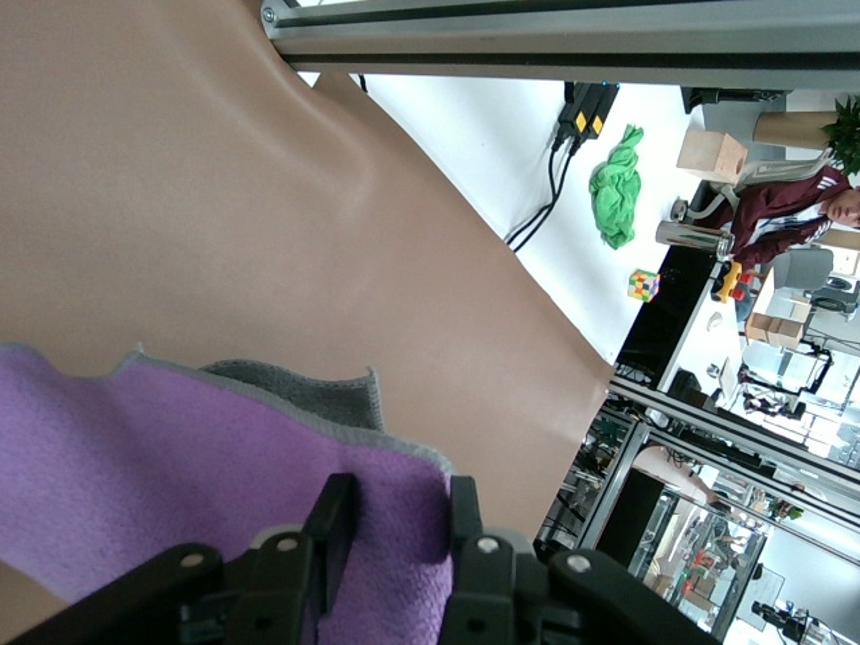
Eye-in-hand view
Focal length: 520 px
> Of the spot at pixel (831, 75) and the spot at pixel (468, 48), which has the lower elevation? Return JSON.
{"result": "spot at pixel (468, 48)"}
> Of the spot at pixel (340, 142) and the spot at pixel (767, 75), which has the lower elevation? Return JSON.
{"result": "spot at pixel (340, 142)"}
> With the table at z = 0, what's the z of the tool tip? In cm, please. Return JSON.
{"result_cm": 39.1}
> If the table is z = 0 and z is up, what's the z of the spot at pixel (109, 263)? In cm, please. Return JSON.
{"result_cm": 0.0}
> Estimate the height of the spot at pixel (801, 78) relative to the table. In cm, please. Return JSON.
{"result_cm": 42.5}
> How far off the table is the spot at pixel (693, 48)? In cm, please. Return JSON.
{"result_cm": 38.0}
